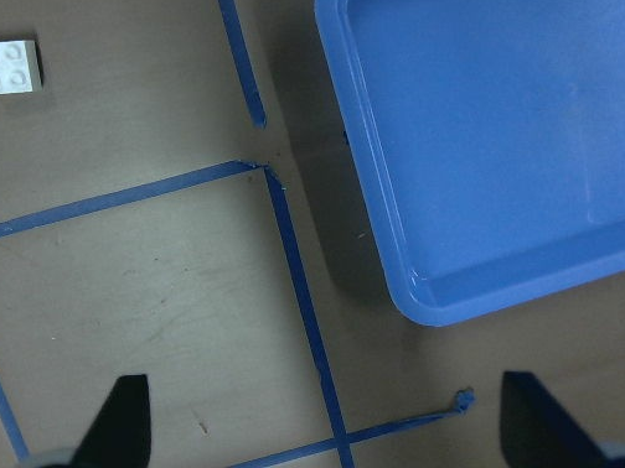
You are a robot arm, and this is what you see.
Suppose the picture is rotated 180 degrees. Which side of the gripper would the block at (5, 65) then be on, left or right?
right
From the wrist camera's view, if the gripper slides right, is it moving toward or away from the block at (5, 65)?
away from
Which side should I shove the blue tray at (499, 35) from, right or left, so it slides out of the frame across the closer side edge?
left
